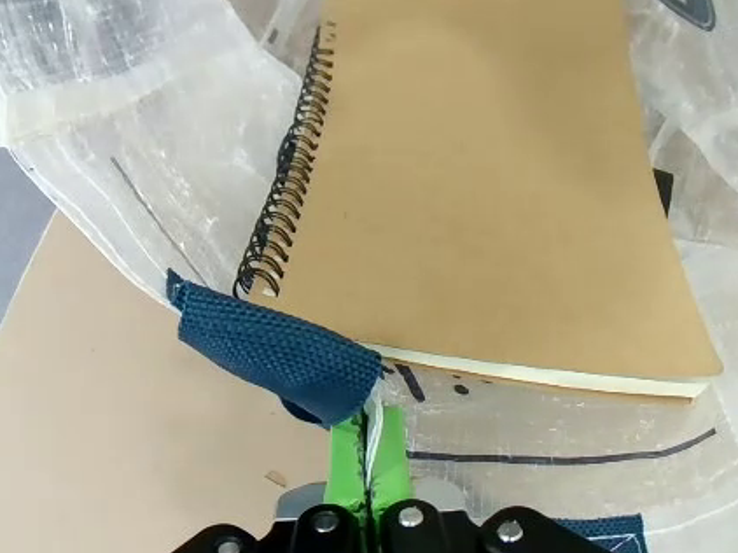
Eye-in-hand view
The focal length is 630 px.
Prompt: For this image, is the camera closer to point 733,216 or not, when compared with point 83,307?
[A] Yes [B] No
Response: A

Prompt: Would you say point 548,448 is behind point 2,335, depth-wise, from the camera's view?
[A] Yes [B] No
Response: B

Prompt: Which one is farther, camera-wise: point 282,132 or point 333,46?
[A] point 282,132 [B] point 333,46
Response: B

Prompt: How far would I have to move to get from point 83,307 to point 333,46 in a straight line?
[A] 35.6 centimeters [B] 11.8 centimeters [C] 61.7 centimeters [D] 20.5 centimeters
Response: D

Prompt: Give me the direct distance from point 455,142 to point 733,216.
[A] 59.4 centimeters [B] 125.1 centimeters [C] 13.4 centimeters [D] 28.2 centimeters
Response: C

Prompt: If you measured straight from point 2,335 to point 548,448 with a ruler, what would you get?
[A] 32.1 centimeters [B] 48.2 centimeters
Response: A

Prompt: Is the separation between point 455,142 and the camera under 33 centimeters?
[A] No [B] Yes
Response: B

